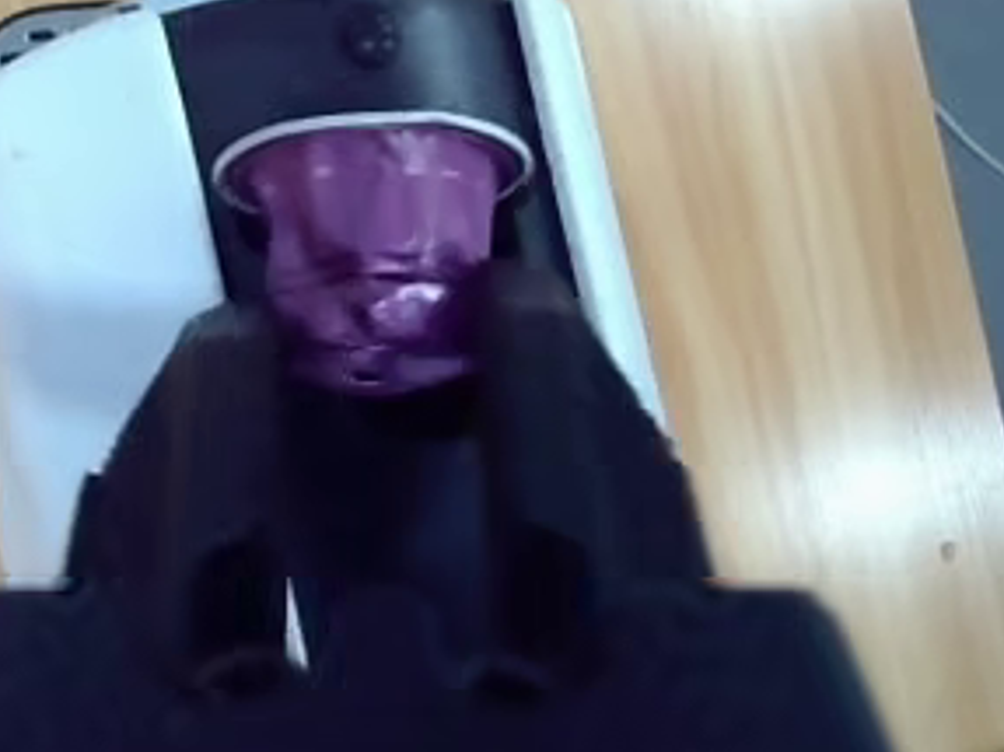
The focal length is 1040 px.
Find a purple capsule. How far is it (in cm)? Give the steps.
Position in the image: (365, 257)
Opposite edges: (372, 127), (372, 396)
Span in pixels = 396 - 127 = 269 px
True span ≈ 3.0 cm
Depth = focal length × true span / span in pixels = 1040 × 3.0 / 269 = 11.6 cm
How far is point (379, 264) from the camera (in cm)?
10.8
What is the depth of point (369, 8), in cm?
12.4
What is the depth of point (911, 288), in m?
0.46
